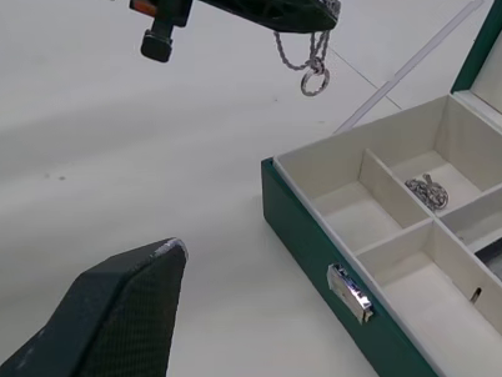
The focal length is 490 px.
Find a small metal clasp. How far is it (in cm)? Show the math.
Location: (344, 286)
Endpoints: (328, 268), (370, 318)
Size in the image = √((370 − 328)² + (318 − 268)²) = 65 px
True size ≈ 3.6 cm
Depth = focal length × true size ÷ size in the image = 490 × 3.6 ÷ 65 = 27.1 cm
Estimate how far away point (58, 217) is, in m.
0.361
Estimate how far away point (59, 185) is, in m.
0.384
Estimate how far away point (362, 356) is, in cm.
29.4
